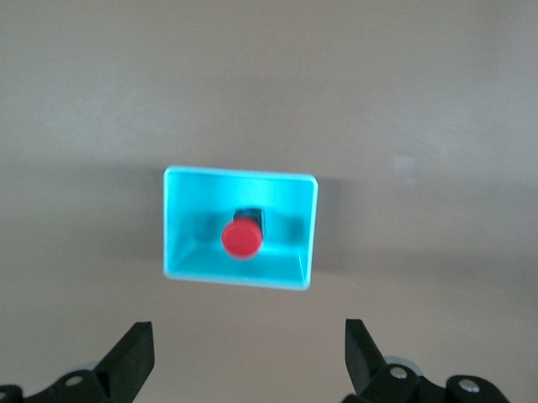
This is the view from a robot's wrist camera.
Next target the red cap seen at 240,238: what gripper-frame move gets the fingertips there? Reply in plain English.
0.7 in left, 0.7 in up and 5.5 in forward.
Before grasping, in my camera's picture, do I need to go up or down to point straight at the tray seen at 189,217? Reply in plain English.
Needs to go up.
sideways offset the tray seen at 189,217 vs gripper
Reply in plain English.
Maybe 3.2 in left.
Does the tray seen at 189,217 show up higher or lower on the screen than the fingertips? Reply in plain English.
In the picture, the tray seen at 189,217 appears higher than the fingertips.
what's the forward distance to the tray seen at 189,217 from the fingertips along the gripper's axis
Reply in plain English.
Around 8.0 in forward.
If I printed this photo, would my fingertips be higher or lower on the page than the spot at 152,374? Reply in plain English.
In the photo, the fingertips appear higher than the spot at 152,374.
